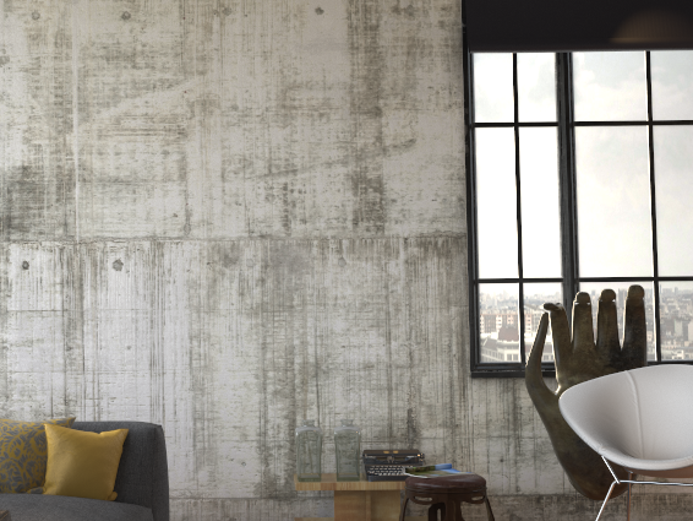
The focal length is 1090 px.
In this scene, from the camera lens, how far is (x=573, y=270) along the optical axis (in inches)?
286

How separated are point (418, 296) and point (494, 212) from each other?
770 millimetres

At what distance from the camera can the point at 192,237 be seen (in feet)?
23.0

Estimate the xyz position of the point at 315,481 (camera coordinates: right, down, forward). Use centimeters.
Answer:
(-19, 130, 641)

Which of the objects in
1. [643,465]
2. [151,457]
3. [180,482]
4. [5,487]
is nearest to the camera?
[5,487]

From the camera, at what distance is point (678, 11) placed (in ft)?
24.1

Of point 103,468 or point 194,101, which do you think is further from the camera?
point 194,101

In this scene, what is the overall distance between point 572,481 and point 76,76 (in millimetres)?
4053

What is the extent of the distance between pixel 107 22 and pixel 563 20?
9.86ft

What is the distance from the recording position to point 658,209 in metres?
7.36

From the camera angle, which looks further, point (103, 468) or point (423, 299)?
point (423, 299)

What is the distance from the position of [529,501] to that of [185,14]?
153 inches

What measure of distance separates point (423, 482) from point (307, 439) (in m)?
1.05

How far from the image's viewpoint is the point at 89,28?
23.2ft

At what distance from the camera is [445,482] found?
5.53 metres

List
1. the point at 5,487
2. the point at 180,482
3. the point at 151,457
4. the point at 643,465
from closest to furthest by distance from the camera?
the point at 5,487
the point at 151,457
the point at 643,465
the point at 180,482

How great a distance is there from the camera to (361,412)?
23.0 feet

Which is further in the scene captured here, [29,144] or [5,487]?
[29,144]

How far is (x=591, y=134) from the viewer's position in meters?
7.38

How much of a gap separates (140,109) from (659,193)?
11.4ft

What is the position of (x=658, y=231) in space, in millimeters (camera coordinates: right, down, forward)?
(2047, -192, 7355)

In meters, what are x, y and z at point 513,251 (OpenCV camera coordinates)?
(1.10, -0.06, 7.27)

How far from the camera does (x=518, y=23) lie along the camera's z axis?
727 cm
